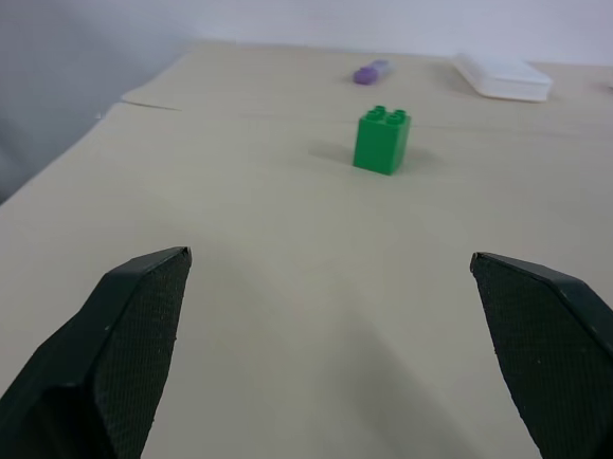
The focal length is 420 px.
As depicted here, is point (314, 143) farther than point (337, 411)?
Yes

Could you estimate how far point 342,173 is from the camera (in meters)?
0.289

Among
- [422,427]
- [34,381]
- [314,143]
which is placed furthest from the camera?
[314,143]

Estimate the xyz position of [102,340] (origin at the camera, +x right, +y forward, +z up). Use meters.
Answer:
(-0.030, 0.060, -0.016)

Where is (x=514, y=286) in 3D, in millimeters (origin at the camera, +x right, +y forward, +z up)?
(41, 83, -11)

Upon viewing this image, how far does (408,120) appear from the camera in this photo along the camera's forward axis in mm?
296

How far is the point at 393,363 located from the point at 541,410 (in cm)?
7.6

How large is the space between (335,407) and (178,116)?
31.9cm

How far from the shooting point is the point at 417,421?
0.125 meters

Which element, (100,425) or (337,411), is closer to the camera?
(100,425)

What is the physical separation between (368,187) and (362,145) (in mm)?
37

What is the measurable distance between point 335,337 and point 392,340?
0.021 metres

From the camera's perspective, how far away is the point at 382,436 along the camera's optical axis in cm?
12.1

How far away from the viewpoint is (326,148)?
1.064 ft

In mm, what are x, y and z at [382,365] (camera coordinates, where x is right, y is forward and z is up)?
(27, 146, -48)

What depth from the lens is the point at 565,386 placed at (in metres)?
0.067

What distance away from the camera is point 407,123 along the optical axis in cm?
29.5

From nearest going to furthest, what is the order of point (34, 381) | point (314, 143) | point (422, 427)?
point (34, 381) < point (422, 427) < point (314, 143)

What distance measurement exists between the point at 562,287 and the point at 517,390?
0.023m

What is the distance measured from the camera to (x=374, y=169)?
29.5 centimetres

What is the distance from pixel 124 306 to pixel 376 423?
0.298ft

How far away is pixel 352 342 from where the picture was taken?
0.155 meters
